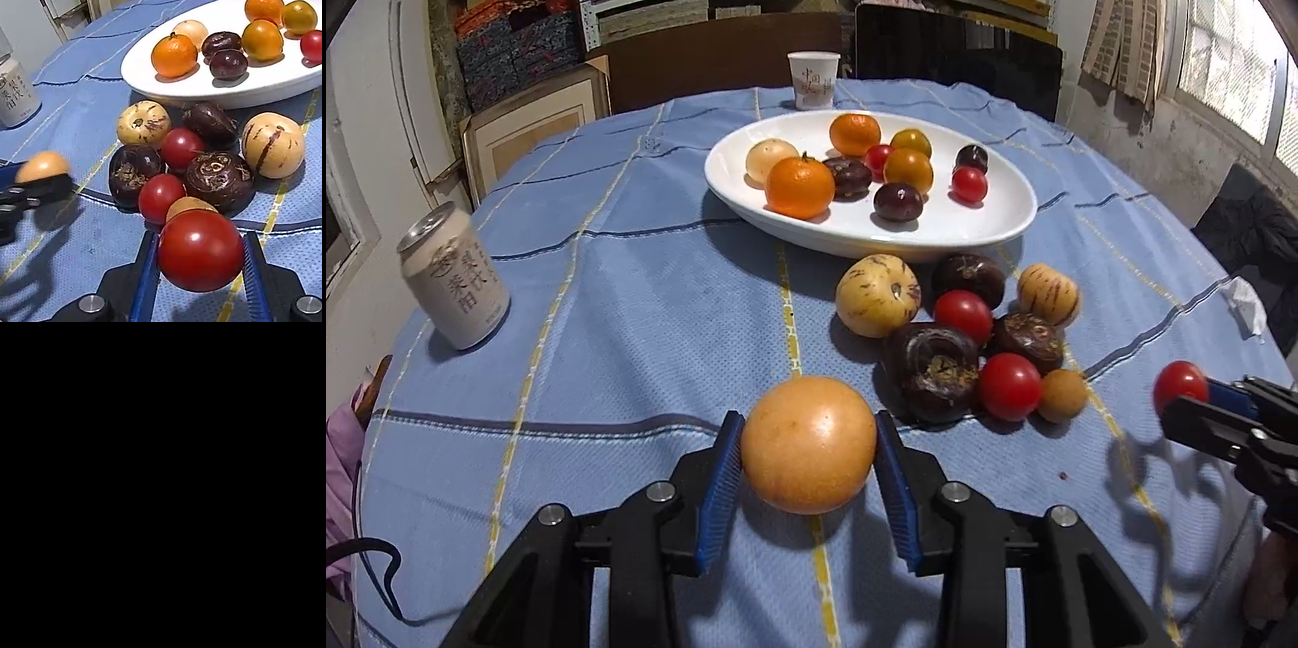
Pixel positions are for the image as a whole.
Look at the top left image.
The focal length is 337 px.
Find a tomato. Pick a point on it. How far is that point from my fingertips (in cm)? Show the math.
Where the fingertips would meet: at (205, 249), depth ≈ 12.9 cm
Tomato: at (200, 250), depth ≈ 10.6 cm
Forward = object depth − fingertip depth = 10.6 − 12.9 = -2.3 cm
Right of the fingertips ≈ -0.1 cm
Down from the fingertips ≈ -0.6 cm
Distance = √(forward² + right² + down²) = √((-2.3)² + (-0.1)² + (-0.6)²) = 2.4 cm
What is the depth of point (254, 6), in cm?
34.2
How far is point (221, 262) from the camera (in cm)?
10.6
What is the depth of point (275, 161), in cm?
18.4
